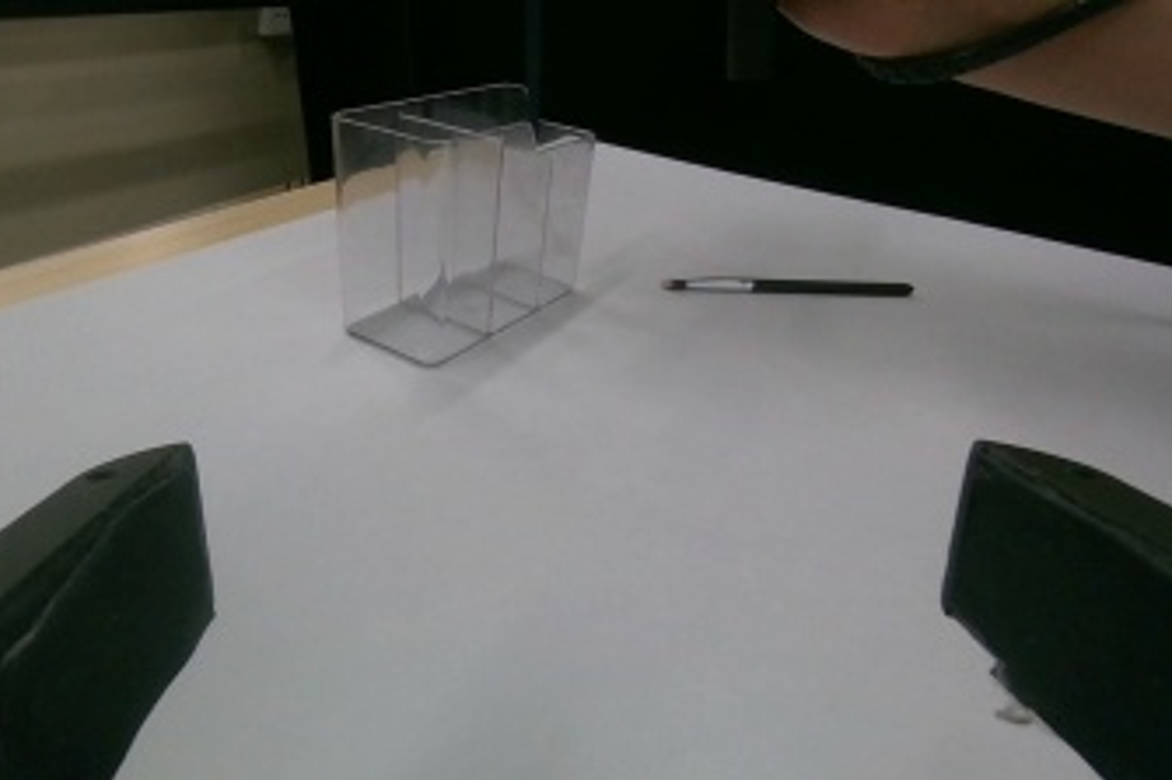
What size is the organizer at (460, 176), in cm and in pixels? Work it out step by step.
Physical size ≈ 12.6 cm
Edges: (460, 91), (474, 346)
Size in the image = √((474 - 460)² + (346 - 91)²) = 255 px
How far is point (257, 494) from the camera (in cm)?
26.3
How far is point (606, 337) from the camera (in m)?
0.38
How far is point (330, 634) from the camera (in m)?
0.21
